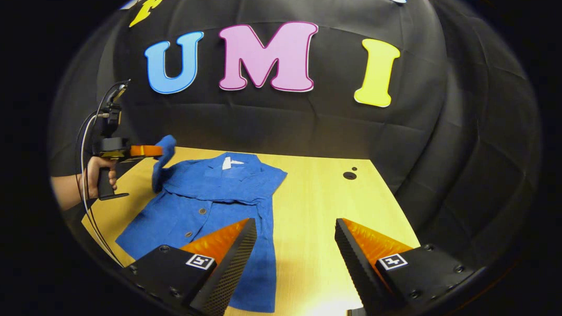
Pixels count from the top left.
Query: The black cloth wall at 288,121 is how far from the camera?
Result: 63.8 centimeters
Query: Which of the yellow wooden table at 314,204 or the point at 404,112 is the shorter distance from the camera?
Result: the yellow wooden table at 314,204
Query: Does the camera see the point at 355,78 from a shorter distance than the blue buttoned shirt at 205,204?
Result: no
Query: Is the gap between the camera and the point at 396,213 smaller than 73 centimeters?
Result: yes
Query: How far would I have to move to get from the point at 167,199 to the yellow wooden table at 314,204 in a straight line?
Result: 45.6 centimeters
